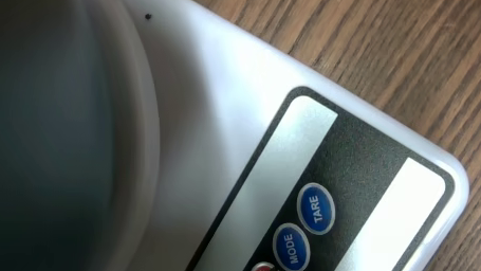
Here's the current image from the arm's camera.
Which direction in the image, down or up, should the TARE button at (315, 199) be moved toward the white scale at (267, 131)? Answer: up
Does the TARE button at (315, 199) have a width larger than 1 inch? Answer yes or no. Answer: no
